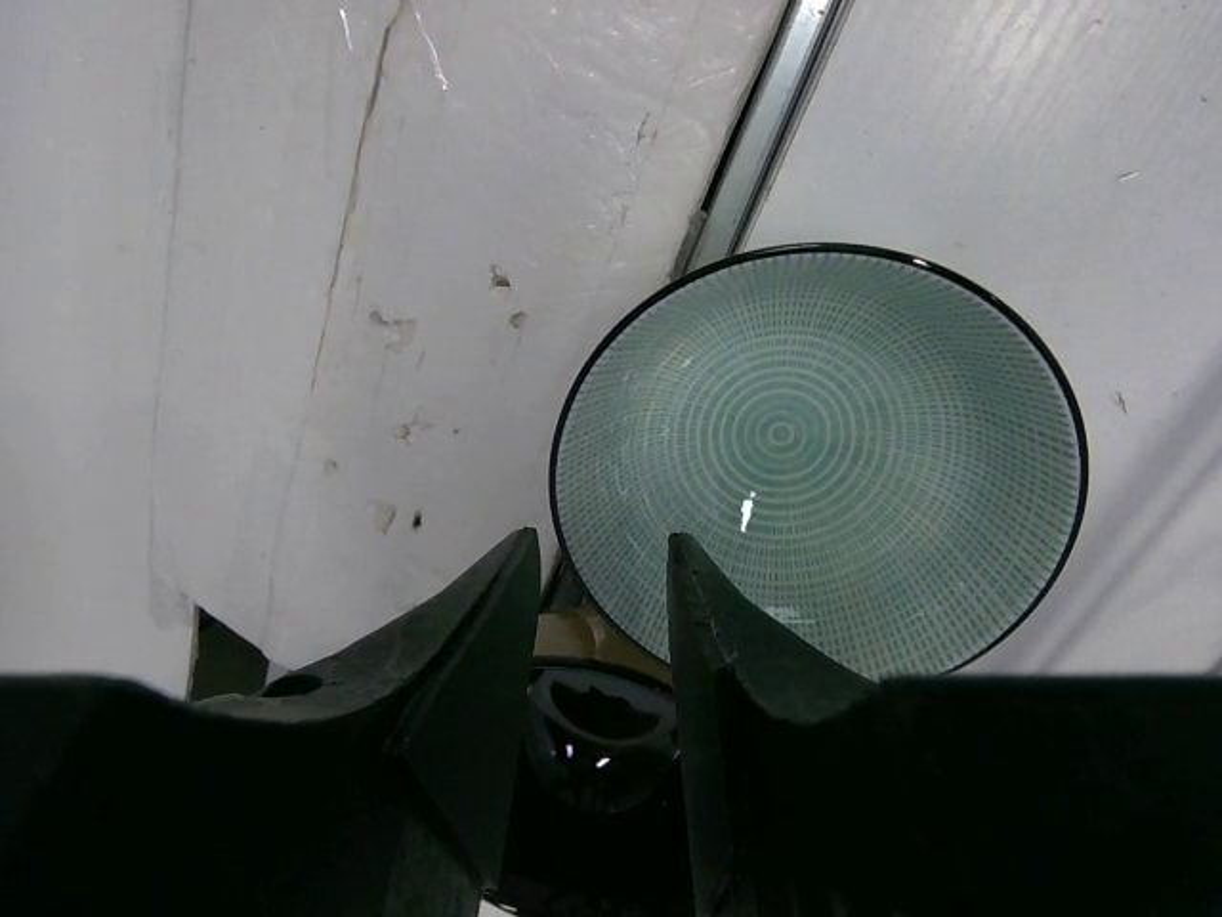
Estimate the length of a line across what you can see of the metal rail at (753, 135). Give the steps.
Actual size ≈ 1.4 cm
Edge pixels: (734, 127), (786, 150)
Size in the image = √((786 − 734)² + (150 − 127)²) = 57 px
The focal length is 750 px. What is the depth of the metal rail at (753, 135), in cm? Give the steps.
Depth = focal length × actual size / size in the image = 750 × 1.4 / 57 = 18.4 cm
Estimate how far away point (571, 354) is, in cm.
21.1
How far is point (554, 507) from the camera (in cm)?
17.3
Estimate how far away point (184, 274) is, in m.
0.229
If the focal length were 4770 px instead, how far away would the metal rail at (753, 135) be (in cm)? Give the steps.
Depth = focal length × actual size / size in the image = 4770 × 1.4 / 57 = 117.2 cm
